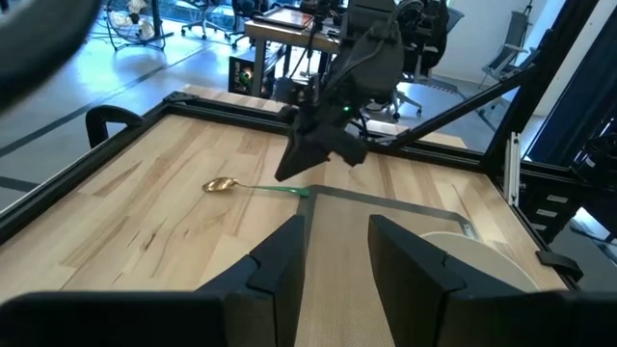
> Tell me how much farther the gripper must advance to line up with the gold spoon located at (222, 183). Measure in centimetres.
38.1 cm ahead.
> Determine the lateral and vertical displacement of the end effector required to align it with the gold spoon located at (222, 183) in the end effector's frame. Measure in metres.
Go 0.157 m to the left and 0.130 m down.
